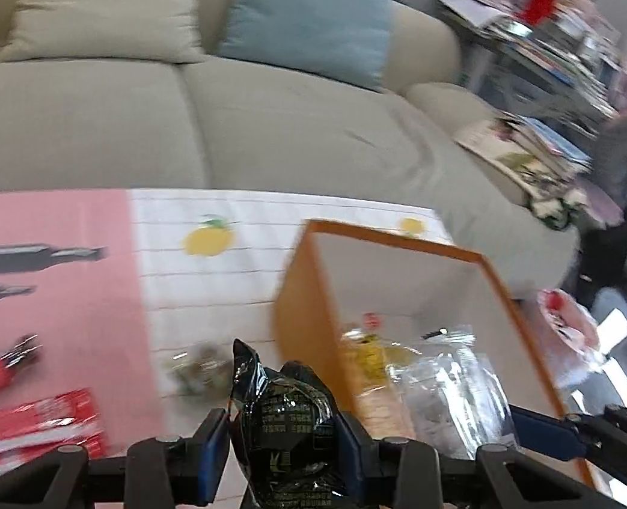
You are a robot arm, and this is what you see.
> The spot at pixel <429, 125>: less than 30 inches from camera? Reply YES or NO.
NO.
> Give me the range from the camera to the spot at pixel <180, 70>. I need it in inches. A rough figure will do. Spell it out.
Thirty-six inches.
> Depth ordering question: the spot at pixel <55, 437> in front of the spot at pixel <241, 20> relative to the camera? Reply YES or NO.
YES.
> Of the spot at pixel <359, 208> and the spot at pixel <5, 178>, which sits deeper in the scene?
The spot at pixel <359, 208>.
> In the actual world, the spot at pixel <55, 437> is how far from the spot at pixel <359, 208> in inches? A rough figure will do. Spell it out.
Twenty-one inches.
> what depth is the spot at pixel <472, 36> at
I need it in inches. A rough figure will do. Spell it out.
Fifty-eight inches.
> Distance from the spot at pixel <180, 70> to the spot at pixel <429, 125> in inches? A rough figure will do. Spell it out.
Twenty-five inches.
